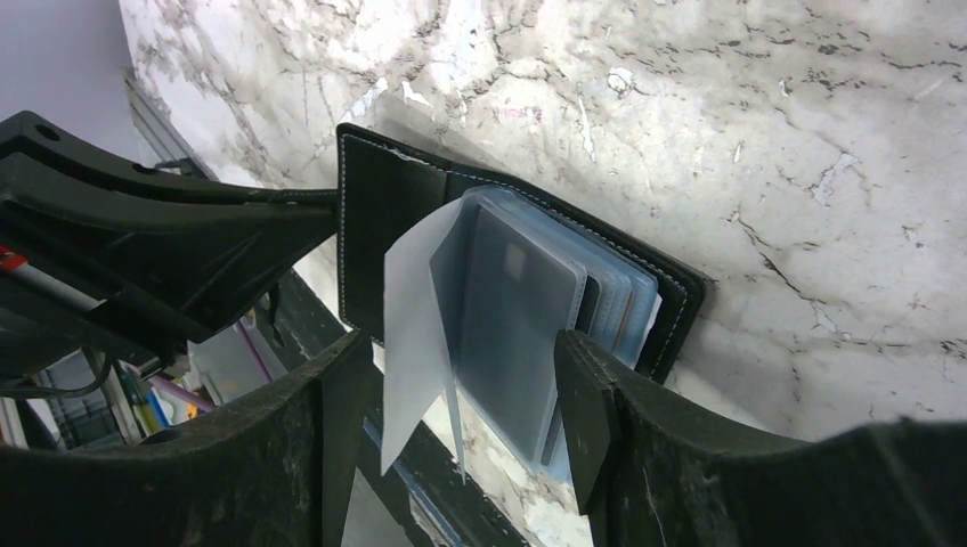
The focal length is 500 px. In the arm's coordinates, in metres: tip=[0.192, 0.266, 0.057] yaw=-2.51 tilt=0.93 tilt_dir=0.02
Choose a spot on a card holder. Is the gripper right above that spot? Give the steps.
Card holder: at (400, 181)
Spot straight below the gripper: (522, 311)
Error right in the image ≈ -0.065 m
Error up in the image ≈ 0.034 m
Image right, in the arm's axes = (cos(yaw), sin(yaw)) = (cos(-2.51), sin(-2.51)) = (-0.807, -0.590)
Image up, in the arm's axes = (-sin(yaw), cos(yaw)) = (0.590, -0.807)
Move = error right × image right + error up × image up = -0.065 × (-0.807, -0.590) + 0.034 × (0.590, -0.807) = (0.073, 0.011) m
Goal = tip + move = (0.192, 0.266) + (0.073, 0.011) = (0.265, 0.277) m
Distance to move = √(0.073² + 0.011²) = 0.074 m
Lined up (within 0.02 m)? 0.074 ≥ 0.02, so no
